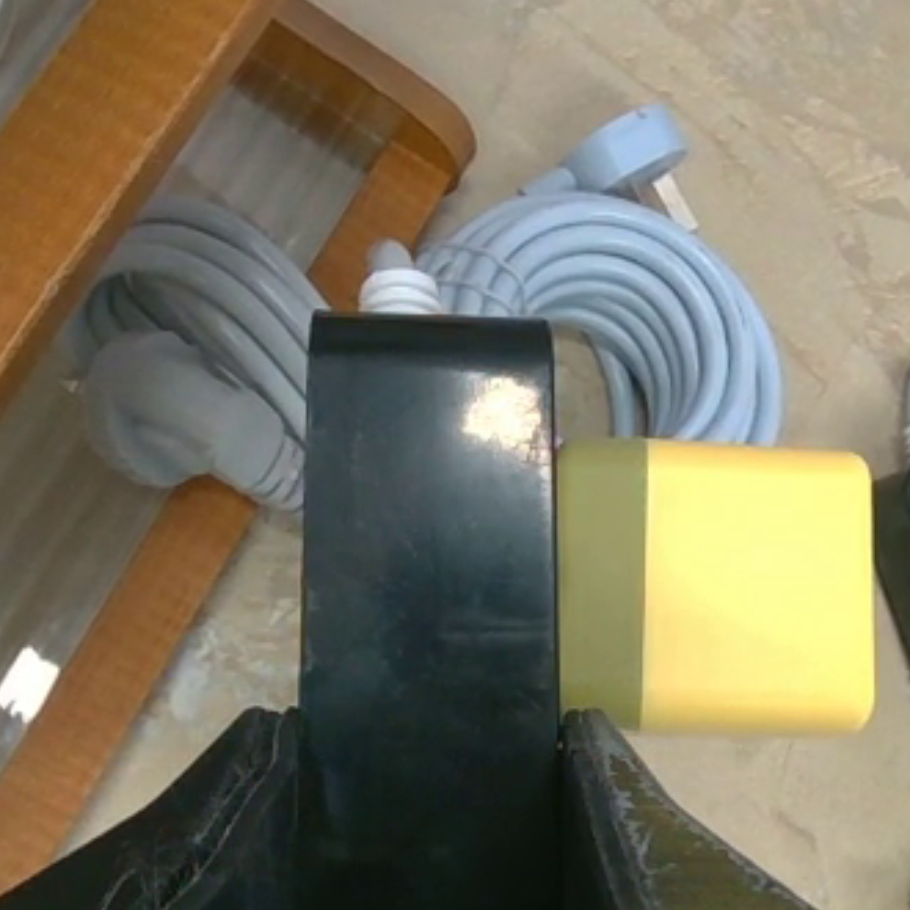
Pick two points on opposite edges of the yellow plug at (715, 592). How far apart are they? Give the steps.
Real size ~ 3.9 cm
Edge pixels: (715, 448), (715, 732)
Apparent size = 732 - 448 = 284 px
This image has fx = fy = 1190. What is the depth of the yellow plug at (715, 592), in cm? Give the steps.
Distance from the camera = focal length * real size / apparent size = 1190 * 3.9 / 284 = 16.3 cm
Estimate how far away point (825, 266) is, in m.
0.39
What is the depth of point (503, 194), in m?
0.35
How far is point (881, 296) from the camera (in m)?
0.40
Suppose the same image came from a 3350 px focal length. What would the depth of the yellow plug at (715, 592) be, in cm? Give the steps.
Distance from the camera = focal length * real size / apparent size = 3350 * 3.9 / 284 = 46.0 cm
